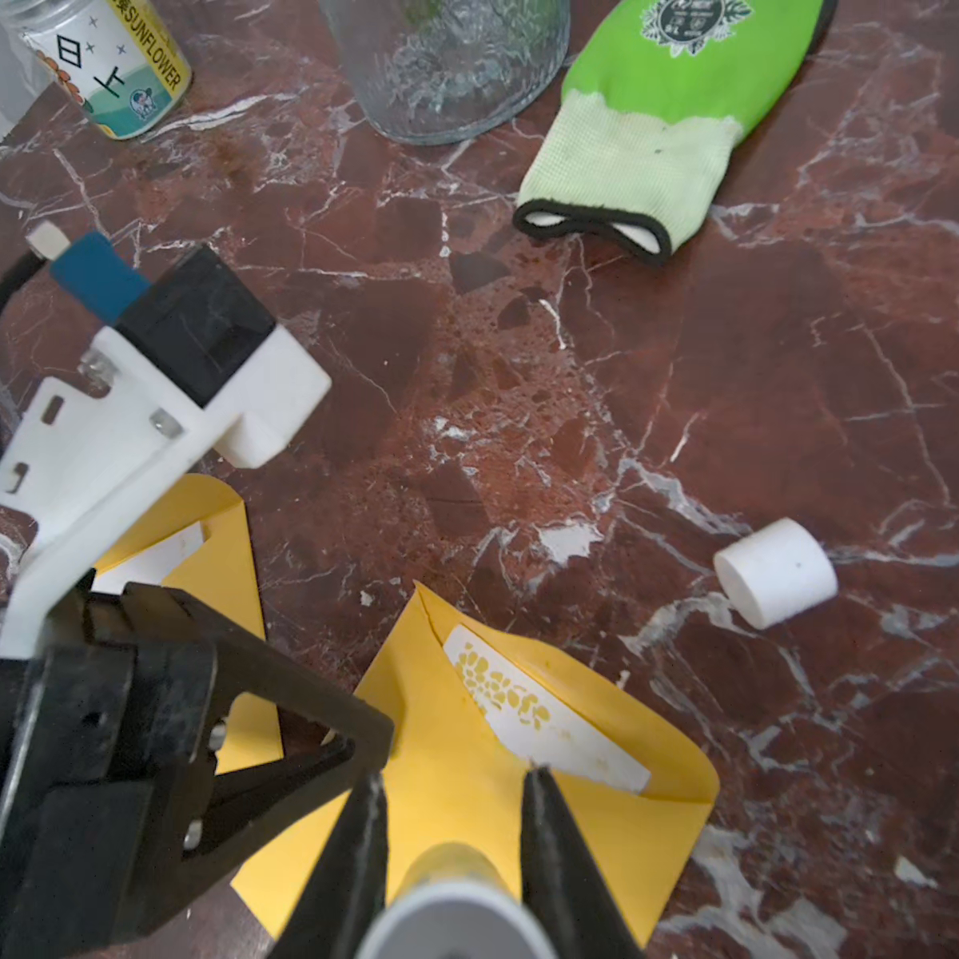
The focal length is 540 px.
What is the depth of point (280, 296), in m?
0.283
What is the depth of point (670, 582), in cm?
17.9
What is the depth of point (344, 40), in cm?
26.3
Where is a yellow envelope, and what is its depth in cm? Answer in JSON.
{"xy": [449, 777], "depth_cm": 17.3}
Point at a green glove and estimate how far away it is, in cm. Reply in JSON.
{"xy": [684, 71], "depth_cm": 24.7}
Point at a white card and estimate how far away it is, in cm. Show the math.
Location: (535, 724)
Opposite edges: (513, 753), (556, 698)
Span in the image = sqrt((556 - 513)^2 + (753 - 698)^2) = 70 px
Actual span: about 2.1 cm
Depth = focal length * actual span / span in the image = 540 * 2.1 / 70 = 16.2 cm
